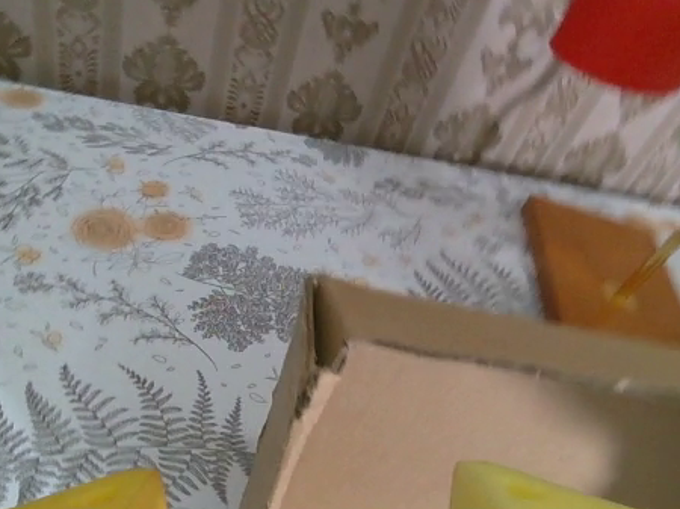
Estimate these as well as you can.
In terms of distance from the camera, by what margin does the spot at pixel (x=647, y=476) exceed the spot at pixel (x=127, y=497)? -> about 7 inches
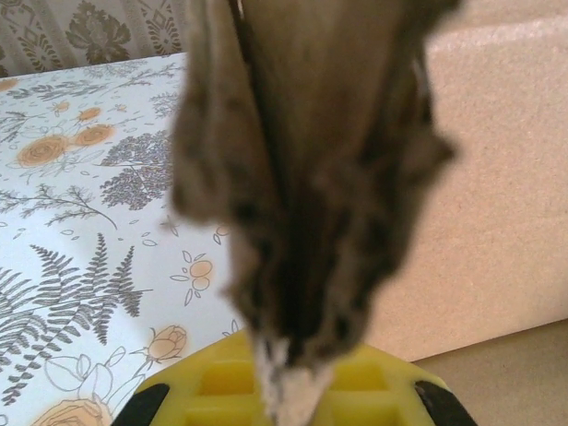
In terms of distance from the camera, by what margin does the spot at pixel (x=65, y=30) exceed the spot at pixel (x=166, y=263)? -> about 7 inches
